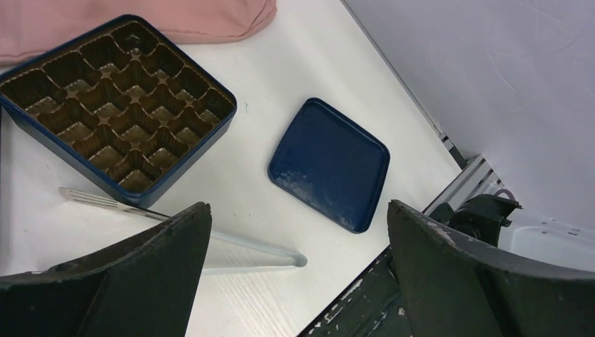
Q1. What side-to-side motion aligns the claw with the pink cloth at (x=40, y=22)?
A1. With respect to the gripper tips, the lateral displacement of the pink cloth at (x=40, y=22) is 302 mm to the left.

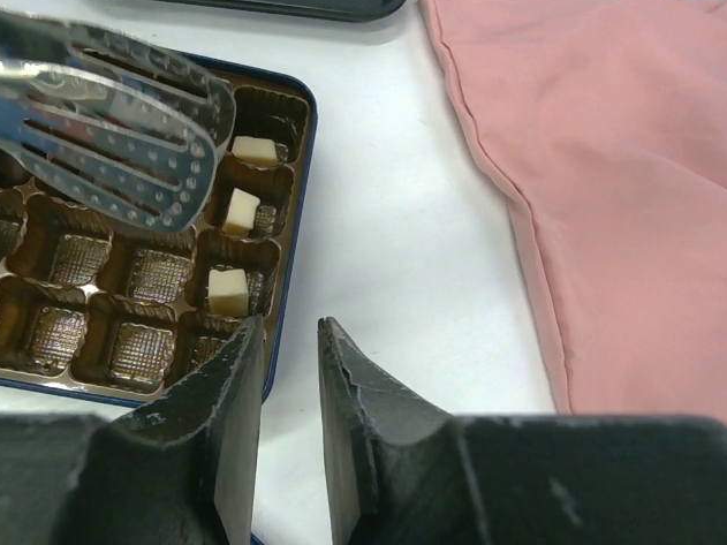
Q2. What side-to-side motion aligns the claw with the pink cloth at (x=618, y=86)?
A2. With respect to the gripper tips, the lateral displacement of the pink cloth at (x=618, y=86) is 220 mm to the right.

